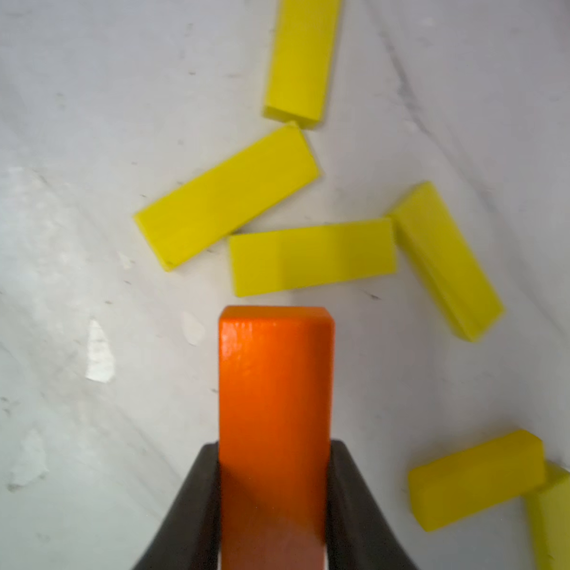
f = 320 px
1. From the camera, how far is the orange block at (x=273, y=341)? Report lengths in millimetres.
78
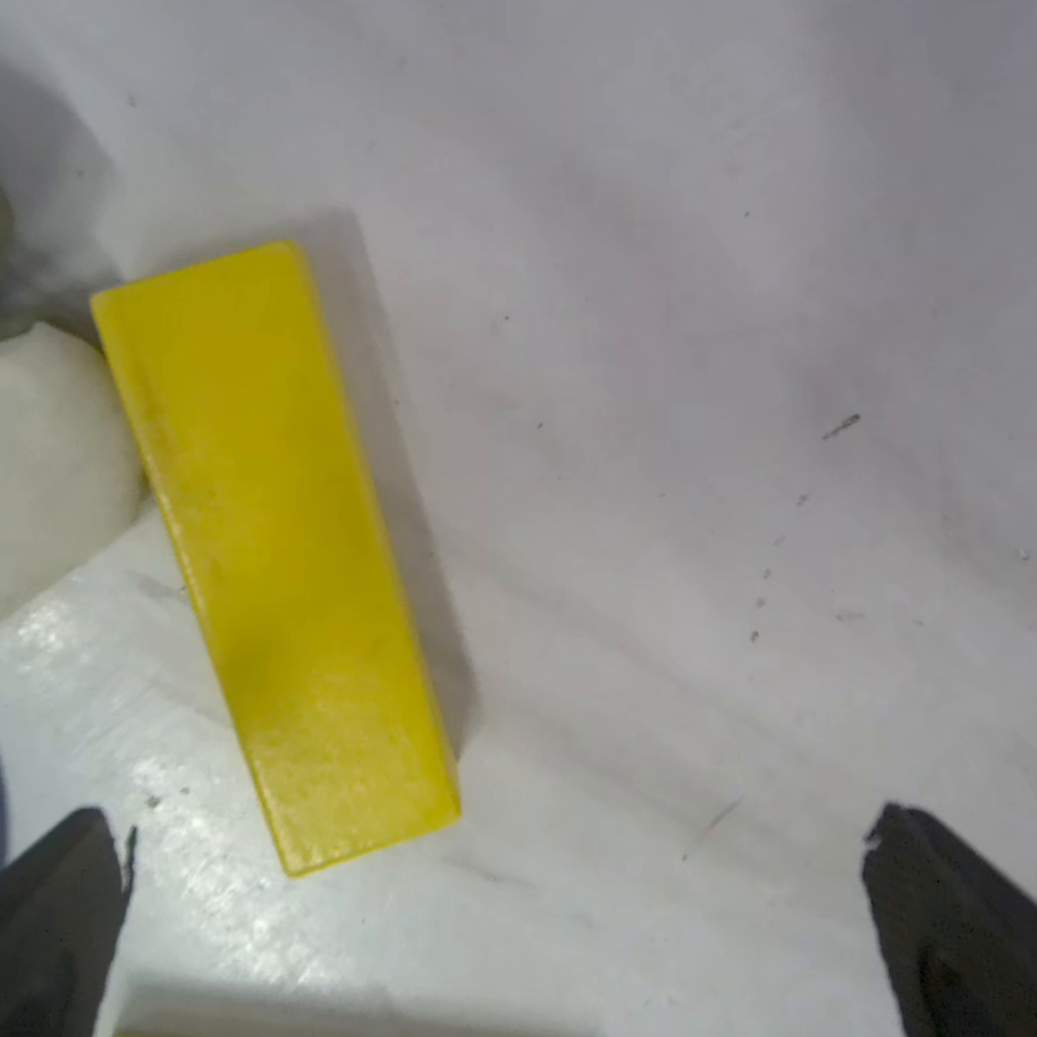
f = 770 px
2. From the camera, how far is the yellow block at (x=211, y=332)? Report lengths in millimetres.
112
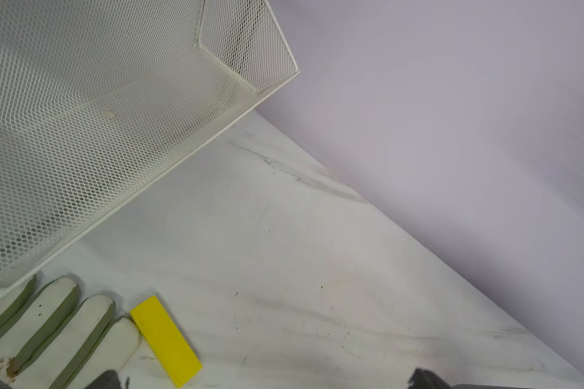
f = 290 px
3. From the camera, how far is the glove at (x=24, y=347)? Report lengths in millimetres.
267
